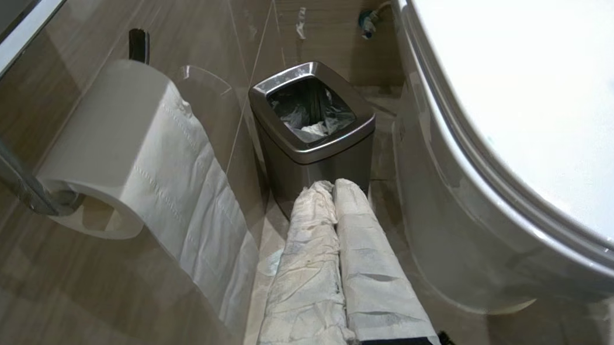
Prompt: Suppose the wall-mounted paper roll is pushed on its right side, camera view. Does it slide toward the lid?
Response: no

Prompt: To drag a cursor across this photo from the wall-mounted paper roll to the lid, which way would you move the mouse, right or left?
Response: right

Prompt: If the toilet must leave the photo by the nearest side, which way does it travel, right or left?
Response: right

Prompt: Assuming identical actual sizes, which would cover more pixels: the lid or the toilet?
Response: the toilet

